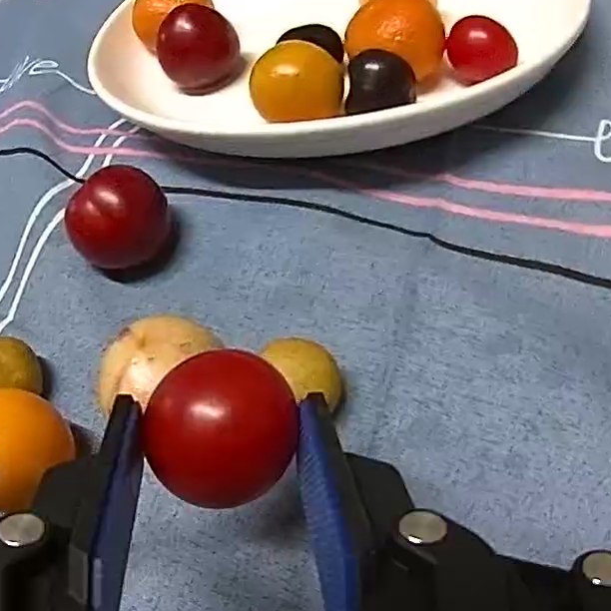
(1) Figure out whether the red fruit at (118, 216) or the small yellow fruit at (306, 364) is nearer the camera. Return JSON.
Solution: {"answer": "small yellow fruit"}
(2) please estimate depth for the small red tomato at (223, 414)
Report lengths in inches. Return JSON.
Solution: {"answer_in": 4.3}
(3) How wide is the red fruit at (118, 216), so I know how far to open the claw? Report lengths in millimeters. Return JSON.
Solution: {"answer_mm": 38}
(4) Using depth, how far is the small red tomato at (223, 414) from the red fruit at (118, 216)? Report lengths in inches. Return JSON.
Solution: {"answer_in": 4.7}
